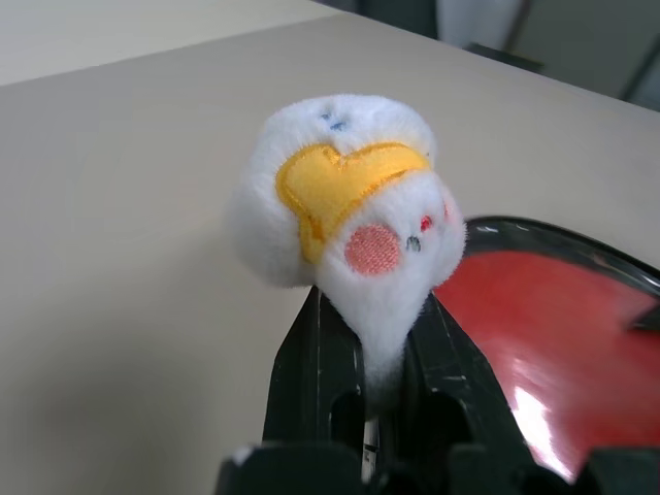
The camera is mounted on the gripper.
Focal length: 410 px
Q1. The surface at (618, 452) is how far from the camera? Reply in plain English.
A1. From the viewpoint of this photo, the surface at (618, 452) is 5.3 centimeters away.

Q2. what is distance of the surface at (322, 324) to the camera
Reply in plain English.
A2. The surface at (322, 324) is at a depth of 6.8 centimeters.

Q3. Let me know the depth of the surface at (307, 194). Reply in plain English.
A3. The estimated depth of the surface at (307, 194) from the camera is 7.6 centimeters.

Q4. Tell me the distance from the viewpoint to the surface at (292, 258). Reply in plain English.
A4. The camera is separated from the surface at (292, 258) by 8.0 centimeters.

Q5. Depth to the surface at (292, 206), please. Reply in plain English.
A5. The scene depth at the surface at (292, 206) is 7.7 centimeters.

